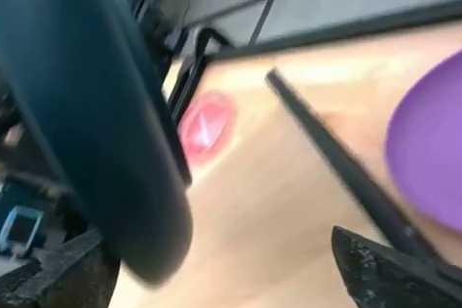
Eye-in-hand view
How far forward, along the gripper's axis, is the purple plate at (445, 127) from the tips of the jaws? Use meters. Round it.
Roughly 0.21 m.
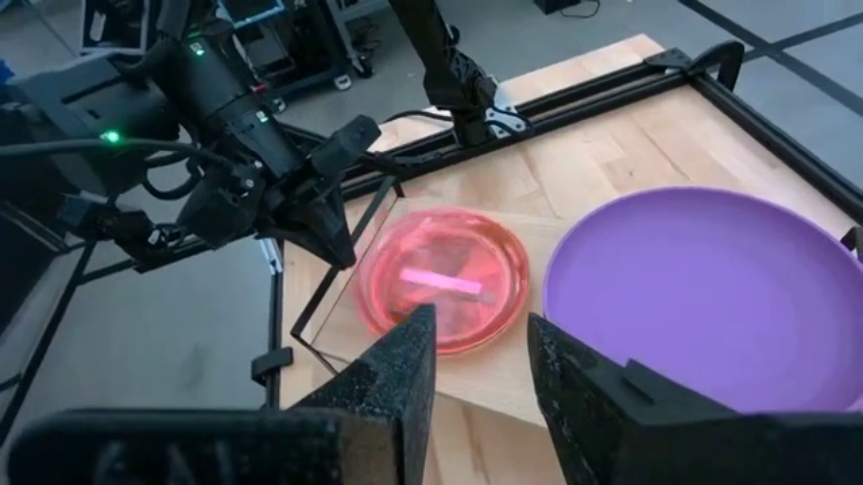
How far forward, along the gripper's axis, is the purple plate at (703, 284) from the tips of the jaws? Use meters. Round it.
Roughly 0.18 m.
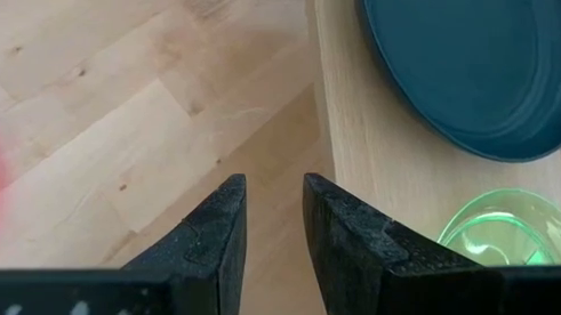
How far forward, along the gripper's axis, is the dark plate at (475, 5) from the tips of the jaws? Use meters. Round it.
Roughly 0.16 m.
